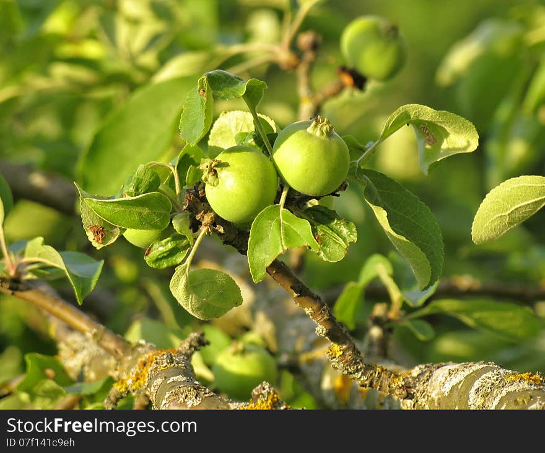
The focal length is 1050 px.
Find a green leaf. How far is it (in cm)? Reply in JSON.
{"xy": [406, 225], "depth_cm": 41.6}
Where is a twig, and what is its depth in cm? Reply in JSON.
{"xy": [336, 336], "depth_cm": 42.2}
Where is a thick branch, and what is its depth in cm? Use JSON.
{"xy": [181, 382], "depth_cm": 43.0}
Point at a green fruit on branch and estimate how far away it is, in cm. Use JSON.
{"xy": [241, 184], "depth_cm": 38.2}
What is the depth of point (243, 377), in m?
0.519
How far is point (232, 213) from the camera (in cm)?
38.9
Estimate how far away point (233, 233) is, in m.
0.404
